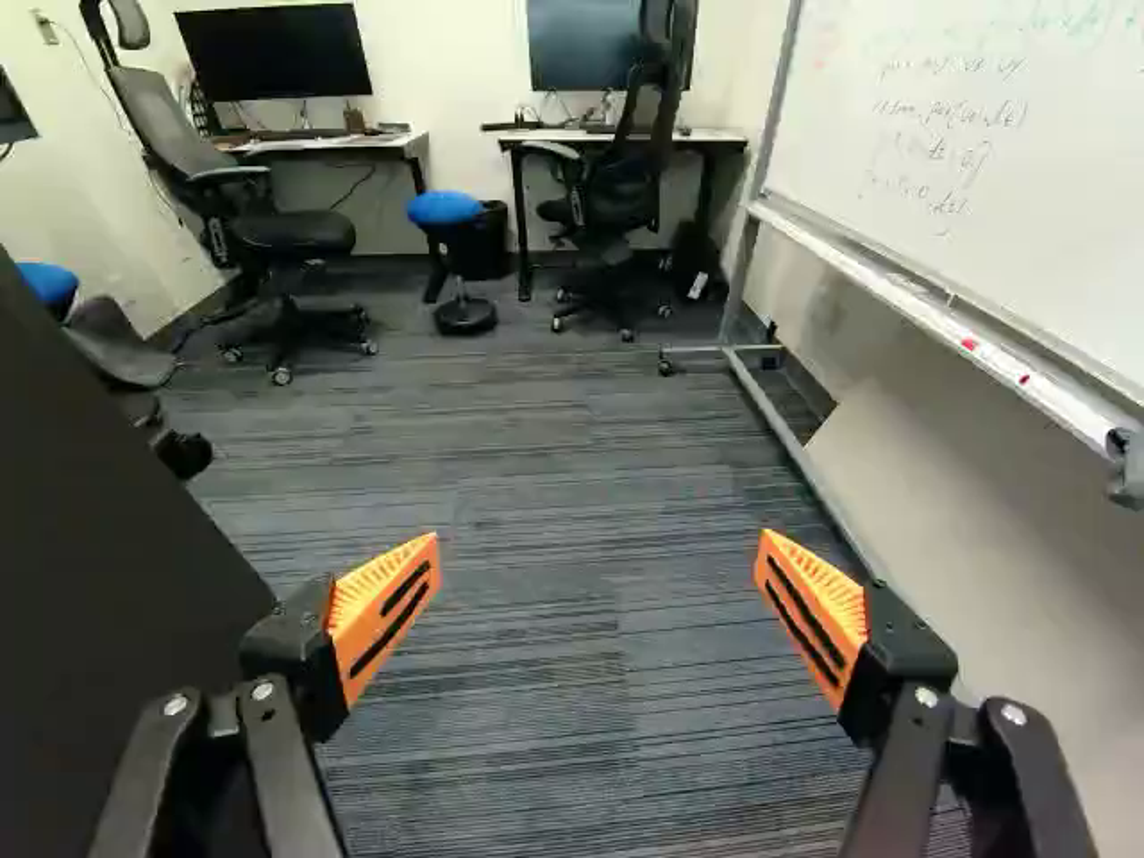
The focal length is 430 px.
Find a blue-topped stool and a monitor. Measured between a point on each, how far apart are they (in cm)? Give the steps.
Blue-topped stool: pixel (462, 224), depth ~ 179.6 cm
Monitor: pixel (269, 52), depth ~ 191.3 cm
Gap across the image ~ 130.3 cm
Depth gap = 191.3 - 179.6 = 11.7 cm
Straight-line distance = sqrt(gap across the image**2 + depth gap**2) = sqrt(130.3**2 + 11.7**2) = 130.8 cm
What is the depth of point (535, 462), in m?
1.43
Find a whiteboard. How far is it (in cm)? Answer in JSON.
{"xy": [962, 133], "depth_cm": 72.4}
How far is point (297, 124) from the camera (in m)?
2.22
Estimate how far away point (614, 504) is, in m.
1.29
